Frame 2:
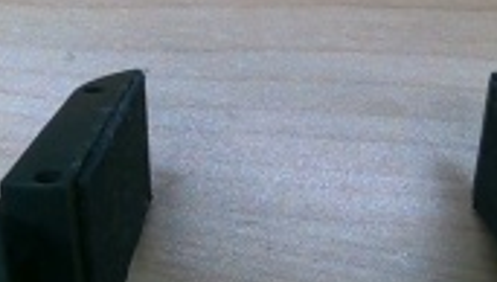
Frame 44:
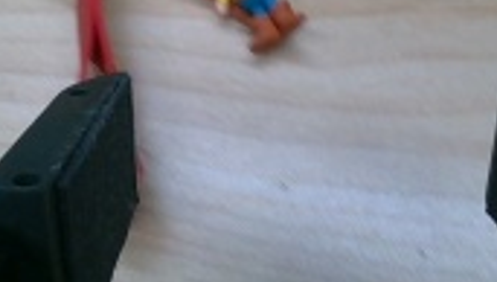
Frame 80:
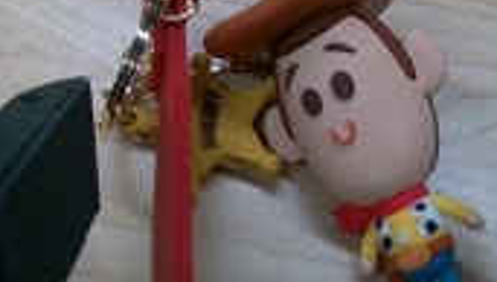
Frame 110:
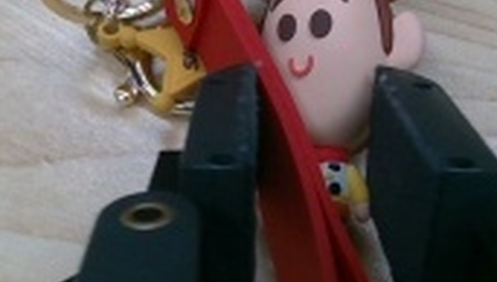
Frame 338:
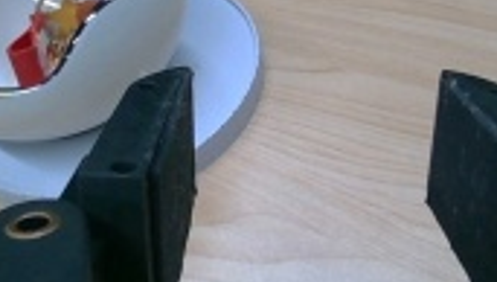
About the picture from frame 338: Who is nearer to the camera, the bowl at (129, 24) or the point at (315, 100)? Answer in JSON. {"result": "bowl at (129, 24)"}
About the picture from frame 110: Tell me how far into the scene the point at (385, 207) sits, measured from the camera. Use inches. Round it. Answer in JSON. {"result_in": 3}
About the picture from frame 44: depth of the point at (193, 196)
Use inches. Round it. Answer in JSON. {"result_in": 6}
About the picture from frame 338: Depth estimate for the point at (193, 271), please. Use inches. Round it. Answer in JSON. {"result_in": 10}
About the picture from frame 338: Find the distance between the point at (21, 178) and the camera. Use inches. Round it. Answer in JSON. {"result_in": 12}
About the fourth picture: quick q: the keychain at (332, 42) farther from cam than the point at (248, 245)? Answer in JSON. {"result": true}
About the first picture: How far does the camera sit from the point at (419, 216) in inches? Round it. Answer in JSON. {"result_in": 4}
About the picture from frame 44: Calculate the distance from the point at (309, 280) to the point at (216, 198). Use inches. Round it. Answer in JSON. {"result_in": 1}
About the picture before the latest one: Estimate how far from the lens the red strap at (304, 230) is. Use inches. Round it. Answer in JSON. {"result_in": 3}
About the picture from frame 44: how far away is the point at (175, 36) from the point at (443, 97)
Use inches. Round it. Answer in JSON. {"result_in": 3}
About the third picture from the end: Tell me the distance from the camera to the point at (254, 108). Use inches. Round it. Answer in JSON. {"result_in": 5}
